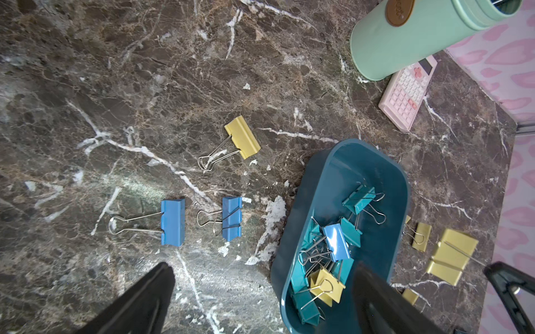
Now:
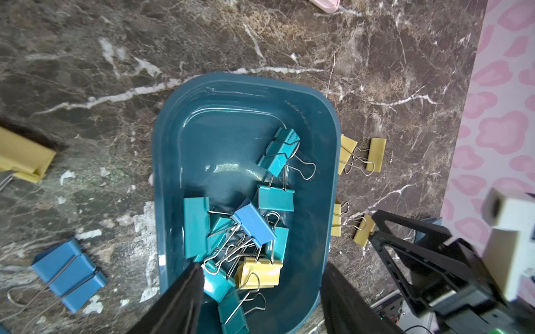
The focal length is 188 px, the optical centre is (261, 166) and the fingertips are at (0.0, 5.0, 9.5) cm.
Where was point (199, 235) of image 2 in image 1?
[307, 228]
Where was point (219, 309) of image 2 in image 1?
[295, 298]
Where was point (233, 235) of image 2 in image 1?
[318, 243]
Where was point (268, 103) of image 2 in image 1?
[361, 167]
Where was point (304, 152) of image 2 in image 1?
[376, 207]
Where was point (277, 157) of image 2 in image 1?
[361, 200]
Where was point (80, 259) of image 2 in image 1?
[238, 211]
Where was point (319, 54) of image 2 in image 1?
[392, 151]
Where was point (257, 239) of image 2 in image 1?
[333, 253]
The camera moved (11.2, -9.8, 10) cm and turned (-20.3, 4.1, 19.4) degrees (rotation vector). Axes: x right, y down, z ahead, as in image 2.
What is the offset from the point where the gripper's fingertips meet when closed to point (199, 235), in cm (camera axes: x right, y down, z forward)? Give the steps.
Match in image 1: (307, 228)
Lens distortion: small
With the camera's turn undone = (307, 228) rotated by (20.3, -4.1, -19.4) degrees = (298, 145)
Shift in x = 298 - 199 = 99 px
Pixels from centre = 298 - 261 = 37 px
Depth = (focal length * move right - pixels from centre * move ahead) / shift = (188 * 11.2 - 37 * 10) / 99 = (2105.6 - 370) / 99 = 1735.6 / 99 = 17.5 cm
Right of the camera ~ -5.8 cm
Down from the camera ~ 6.1 cm
Offset = (right, down, depth) - fingertips = (-5.8, 6.1, 17.5) - (0.0, 5.0, 9.5) = (-5.8, 1.1, 8.0) cm
Between the fingers? no
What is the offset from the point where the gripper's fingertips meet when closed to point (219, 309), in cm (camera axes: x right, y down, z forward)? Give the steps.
Match in image 1: (295, 298)
Lens distortion: small
With the camera's turn undone = (295, 298) rotated by (20.3, -4.1, -19.4) degrees = (303, 203)
Shift in y = 203 - 309 = -106 px
Pixels from centre = 203 - 166 = 37 px
Depth = (focal length * move down - pixels from centre * move ahead) / shift = (188 * (-9.8) - 37 * 10) / (-106) = (-1842.4 - 370) / (-106) = -2212.4 / (-106) = 20.9 cm
Right of the camera ~ -4.6 cm
Down from the camera ~ 14.9 cm
Offset = (right, down, depth) - fingertips = (-4.6, 14.9, 20.9) - (0.0, 5.0, 9.5) = (-4.6, 9.9, 11.4) cm
Between the fingers? no
